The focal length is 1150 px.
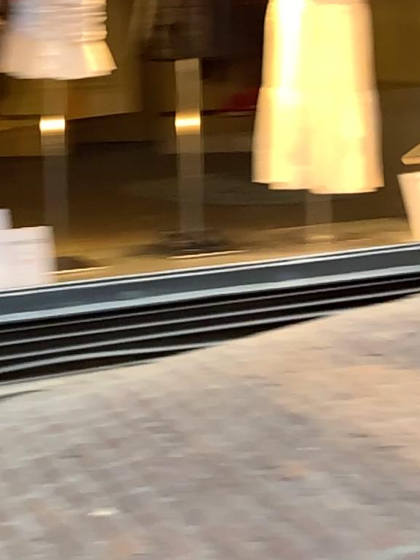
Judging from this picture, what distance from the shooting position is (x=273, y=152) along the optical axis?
498 cm

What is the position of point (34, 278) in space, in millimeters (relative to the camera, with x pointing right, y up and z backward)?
(-635, 4, -4184)

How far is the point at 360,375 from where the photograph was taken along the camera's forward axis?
3.96 meters

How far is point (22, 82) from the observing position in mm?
4268

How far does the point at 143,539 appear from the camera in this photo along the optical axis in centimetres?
298

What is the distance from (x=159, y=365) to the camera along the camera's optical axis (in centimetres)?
426

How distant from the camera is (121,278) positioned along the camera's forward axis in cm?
435

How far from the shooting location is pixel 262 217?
16.0ft

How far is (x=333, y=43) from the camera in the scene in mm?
4786

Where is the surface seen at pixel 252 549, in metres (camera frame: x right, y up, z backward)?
(0.09, -0.63, -2.90)

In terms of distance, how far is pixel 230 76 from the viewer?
4813 millimetres
